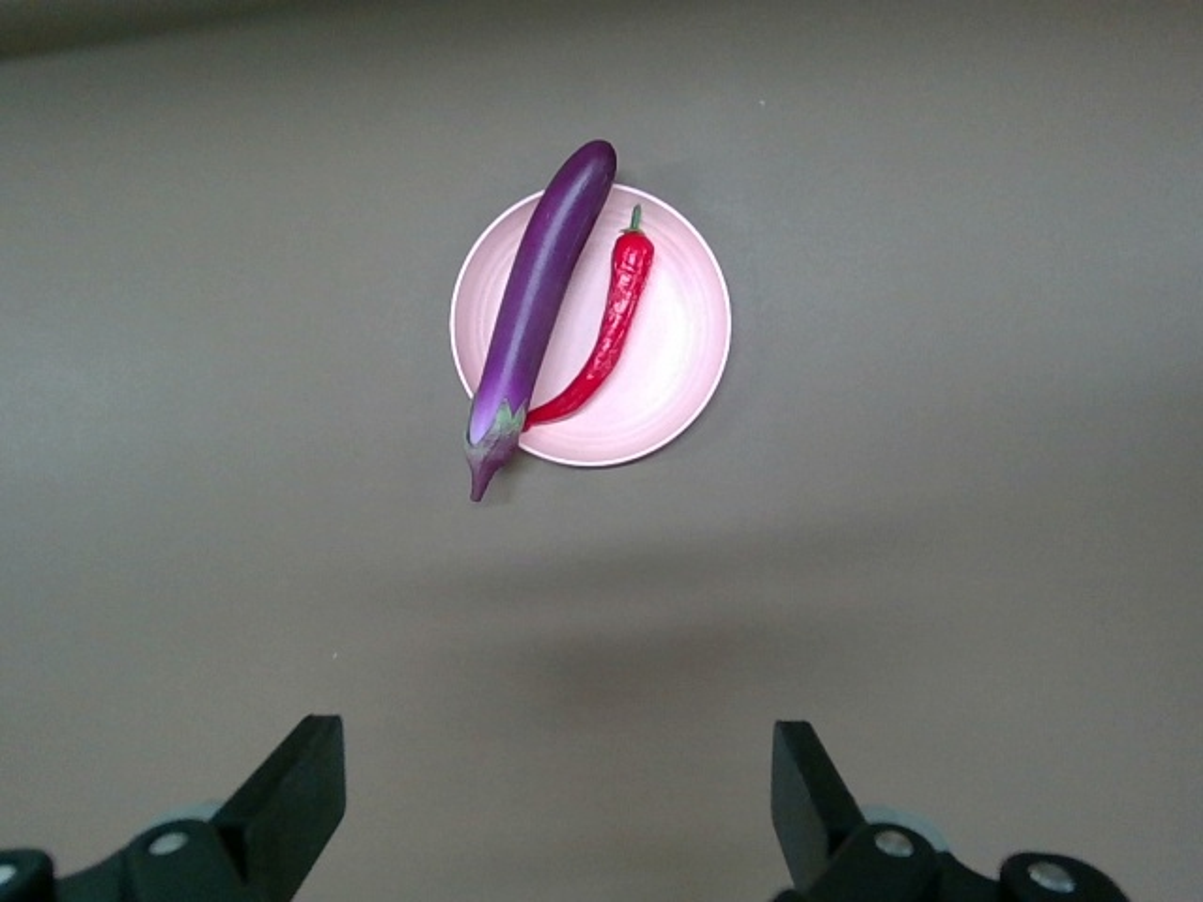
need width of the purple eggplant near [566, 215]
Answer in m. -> 0.037 m
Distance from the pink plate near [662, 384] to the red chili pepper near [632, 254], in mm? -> 93 mm
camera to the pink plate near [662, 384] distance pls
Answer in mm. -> 525 mm
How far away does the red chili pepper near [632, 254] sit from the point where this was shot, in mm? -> 502 mm
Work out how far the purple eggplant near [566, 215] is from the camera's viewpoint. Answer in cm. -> 47.4 cm
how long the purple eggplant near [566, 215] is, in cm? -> 23.4 cm
